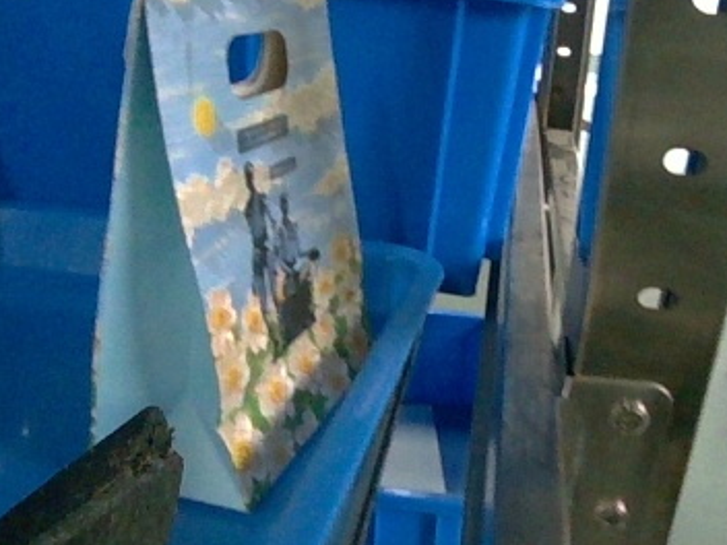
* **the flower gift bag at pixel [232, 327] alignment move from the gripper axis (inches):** 2.9 left, then 2.9 down
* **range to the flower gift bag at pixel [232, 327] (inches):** 9.7
